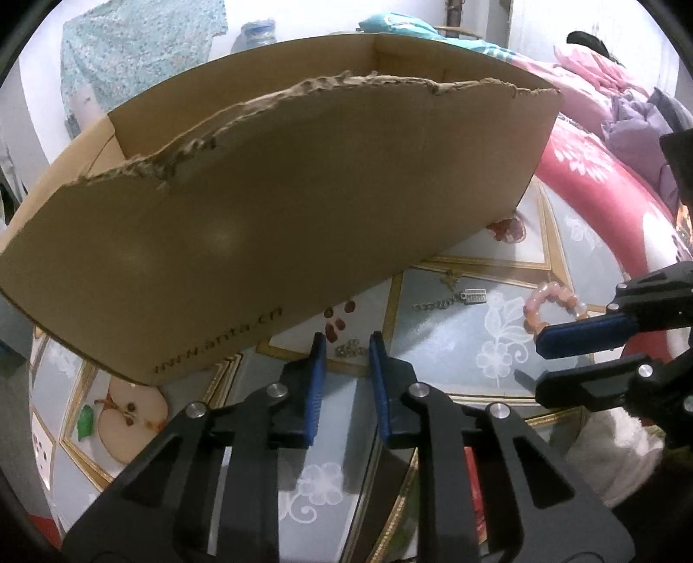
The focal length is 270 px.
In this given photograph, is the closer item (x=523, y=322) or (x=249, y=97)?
(x=523, y=322)

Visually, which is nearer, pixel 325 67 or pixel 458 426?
pixel 458 426

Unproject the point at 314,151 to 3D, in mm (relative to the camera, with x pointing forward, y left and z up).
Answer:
(65, 9, 33)

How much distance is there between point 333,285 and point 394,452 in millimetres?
84

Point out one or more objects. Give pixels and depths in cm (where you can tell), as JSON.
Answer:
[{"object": "comb-shaped charm", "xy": [451, 299], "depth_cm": 14.4}, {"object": "pink bead bracelet", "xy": [546, 303]}, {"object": "tall cardboard box", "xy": [303, 217], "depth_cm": 8.3}, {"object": "patterned tabletop", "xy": [455, 355], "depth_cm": 12.5}]

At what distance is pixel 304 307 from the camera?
0.13m

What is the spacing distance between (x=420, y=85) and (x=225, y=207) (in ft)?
0.22

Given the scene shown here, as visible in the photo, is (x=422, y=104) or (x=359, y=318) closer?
(x=422, y=104)

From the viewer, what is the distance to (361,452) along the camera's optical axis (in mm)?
99

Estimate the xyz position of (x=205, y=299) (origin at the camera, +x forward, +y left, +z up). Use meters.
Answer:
(0.085, 0.052, -0.008)

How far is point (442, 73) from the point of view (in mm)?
177

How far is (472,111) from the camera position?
79 mm

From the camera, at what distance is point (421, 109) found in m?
0.07

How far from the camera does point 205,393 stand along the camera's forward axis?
4.46 inches

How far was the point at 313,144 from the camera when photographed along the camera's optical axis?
0.06m

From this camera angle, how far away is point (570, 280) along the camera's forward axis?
0.489ft

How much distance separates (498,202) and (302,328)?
0.15m

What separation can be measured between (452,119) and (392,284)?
0.10 metres
